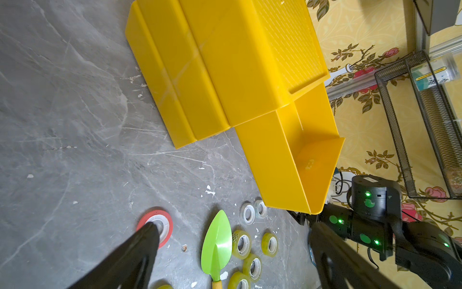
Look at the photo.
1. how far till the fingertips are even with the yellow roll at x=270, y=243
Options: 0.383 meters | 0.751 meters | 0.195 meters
0.195 meters
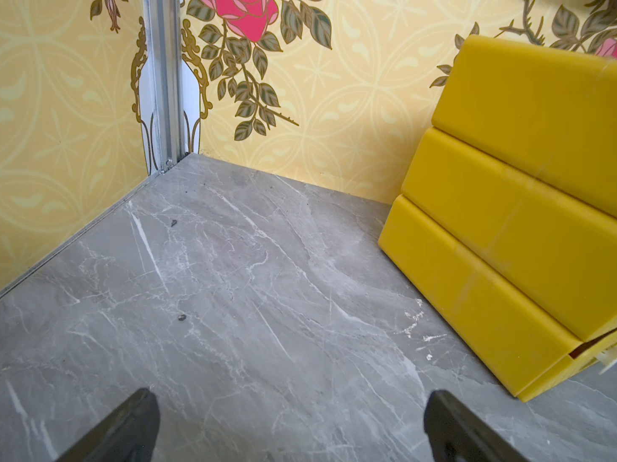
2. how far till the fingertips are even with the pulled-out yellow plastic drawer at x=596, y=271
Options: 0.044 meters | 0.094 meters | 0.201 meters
0.094 meters
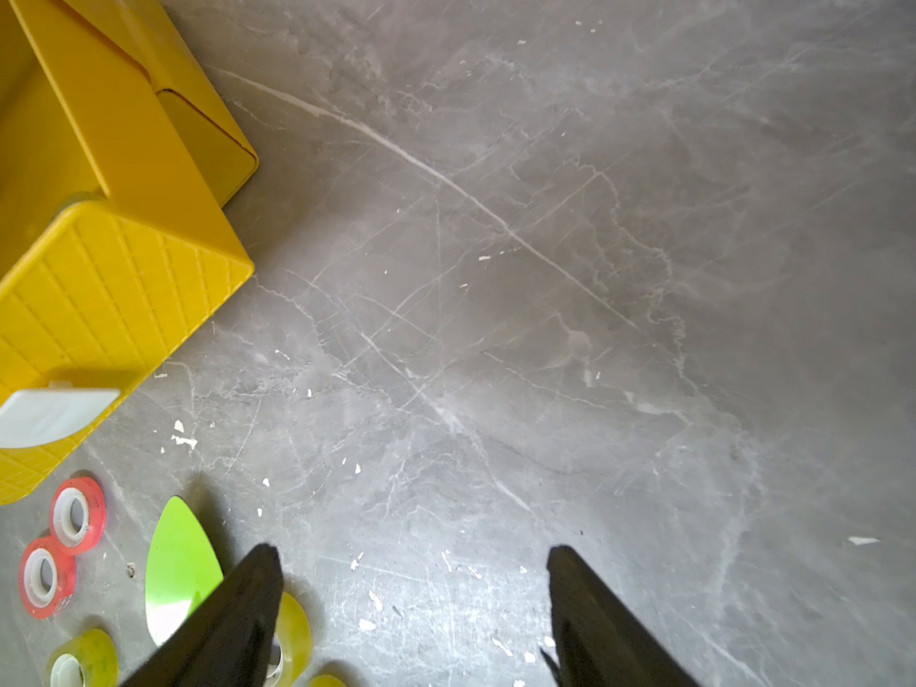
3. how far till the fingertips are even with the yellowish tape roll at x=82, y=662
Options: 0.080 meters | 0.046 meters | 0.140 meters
0.080 meters
